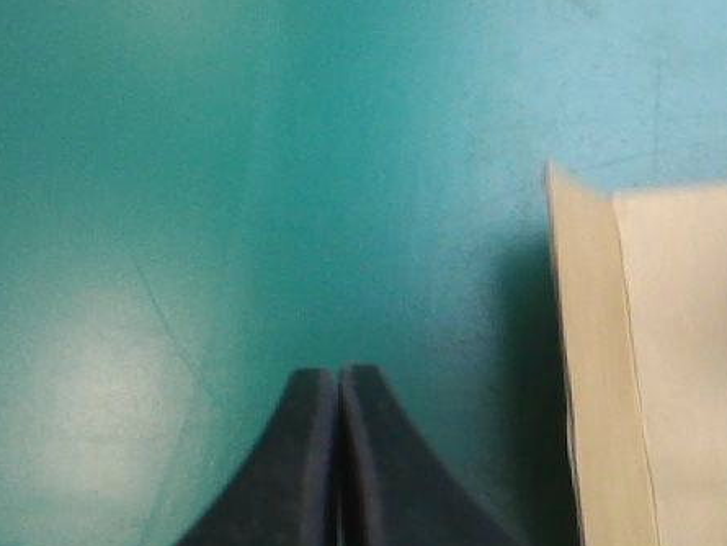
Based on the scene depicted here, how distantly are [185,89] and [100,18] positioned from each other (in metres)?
0.050

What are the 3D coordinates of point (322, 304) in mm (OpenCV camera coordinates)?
(-16, 12, 312)

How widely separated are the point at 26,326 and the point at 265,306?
9.9cm

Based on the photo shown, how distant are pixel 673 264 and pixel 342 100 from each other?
0.450ft

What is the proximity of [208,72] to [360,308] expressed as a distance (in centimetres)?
11.5

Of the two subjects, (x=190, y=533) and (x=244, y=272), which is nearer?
(x=190, y=533)

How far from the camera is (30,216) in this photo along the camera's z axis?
329 mm

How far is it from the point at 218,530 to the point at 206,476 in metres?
0.246

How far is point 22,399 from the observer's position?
0.324 meters

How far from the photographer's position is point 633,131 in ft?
0.993

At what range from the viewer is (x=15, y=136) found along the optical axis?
1.089 feet

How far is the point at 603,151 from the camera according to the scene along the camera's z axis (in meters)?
0.303

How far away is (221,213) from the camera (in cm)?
31.9

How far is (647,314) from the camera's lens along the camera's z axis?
0.297 metres

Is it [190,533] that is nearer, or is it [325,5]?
[190,533]

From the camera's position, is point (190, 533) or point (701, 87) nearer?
point (190, 533)

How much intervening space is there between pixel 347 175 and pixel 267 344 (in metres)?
0.073

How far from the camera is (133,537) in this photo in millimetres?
315

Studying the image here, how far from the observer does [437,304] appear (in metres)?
0.307

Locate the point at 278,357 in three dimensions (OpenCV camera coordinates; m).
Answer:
(-0.033, 0.032, 0.313)

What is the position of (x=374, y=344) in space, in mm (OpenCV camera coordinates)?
(4, 27, 309)
